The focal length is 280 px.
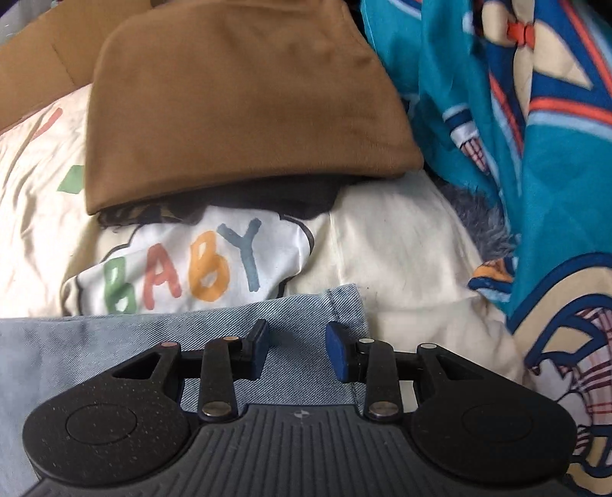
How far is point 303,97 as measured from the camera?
0.610 ft

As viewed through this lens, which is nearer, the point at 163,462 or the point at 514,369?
the point at 163,462

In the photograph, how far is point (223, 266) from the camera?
18.3cm

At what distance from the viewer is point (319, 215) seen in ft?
0.660

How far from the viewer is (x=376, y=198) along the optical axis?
0.703ft

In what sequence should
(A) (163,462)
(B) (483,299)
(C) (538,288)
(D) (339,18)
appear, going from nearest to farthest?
(A) (163,462)
(C) (538,288)
(B) (483,299)
(D) (339,18)

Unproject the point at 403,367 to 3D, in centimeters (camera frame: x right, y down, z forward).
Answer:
(3.2, 3.5, 8.2)

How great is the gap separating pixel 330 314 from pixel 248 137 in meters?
0.126

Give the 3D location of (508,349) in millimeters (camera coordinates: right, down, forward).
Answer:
(142, 63, 150)

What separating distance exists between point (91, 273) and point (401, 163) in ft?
0.807

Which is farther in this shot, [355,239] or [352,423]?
[355,239]

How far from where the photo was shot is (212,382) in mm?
66

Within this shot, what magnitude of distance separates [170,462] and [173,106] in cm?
21.2

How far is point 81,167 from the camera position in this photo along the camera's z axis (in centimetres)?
23.5

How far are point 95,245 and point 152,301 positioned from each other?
0.083 m

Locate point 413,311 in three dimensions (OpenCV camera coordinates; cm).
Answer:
(7.2, 3.5, 17.2)

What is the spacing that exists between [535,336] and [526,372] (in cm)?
3.1

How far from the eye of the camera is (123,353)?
15.0 cm

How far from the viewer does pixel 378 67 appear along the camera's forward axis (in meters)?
0.208

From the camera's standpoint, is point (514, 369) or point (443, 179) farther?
point (443, 179)

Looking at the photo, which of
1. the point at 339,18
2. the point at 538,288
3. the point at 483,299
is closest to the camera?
the point at 538,288

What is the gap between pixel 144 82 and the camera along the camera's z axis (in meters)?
0.171

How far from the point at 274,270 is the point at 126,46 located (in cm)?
25.1
